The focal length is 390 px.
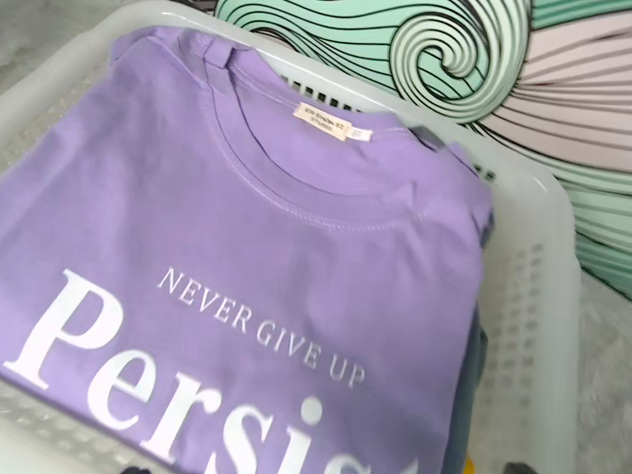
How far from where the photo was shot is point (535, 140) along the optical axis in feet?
1.193

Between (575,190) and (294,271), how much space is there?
0.300 m

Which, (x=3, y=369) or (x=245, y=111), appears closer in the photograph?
(x=3, y=369)

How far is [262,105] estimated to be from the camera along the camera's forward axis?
29.6 centimetres

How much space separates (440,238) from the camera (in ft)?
0.863

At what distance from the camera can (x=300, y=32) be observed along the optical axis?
424 mm

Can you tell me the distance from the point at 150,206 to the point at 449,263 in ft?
0.624

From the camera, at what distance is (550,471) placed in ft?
0.677

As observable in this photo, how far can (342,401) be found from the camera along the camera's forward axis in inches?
8.51

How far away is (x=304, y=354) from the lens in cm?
22.4

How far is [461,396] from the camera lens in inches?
9.24

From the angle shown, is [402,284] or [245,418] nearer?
[245,418]

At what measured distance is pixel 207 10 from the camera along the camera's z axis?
47.2cm

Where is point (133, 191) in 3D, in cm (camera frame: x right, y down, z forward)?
(-11.1, -2.7, 23.8)

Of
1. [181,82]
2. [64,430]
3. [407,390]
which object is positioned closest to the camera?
[64,430]

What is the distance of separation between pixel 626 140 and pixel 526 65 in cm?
10.1

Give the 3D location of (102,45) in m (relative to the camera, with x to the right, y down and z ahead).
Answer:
(-0.170, -0.142, 0.301)

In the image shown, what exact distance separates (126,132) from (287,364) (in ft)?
0.560

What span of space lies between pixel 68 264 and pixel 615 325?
1.567ft

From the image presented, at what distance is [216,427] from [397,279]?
0.128 meters

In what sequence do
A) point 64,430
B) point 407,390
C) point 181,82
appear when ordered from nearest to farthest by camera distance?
point 64,430 → point 407,390 → point 181,82

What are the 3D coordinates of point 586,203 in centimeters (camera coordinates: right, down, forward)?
(26.2, -3.2, 37.7)

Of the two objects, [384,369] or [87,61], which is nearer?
[384,369]
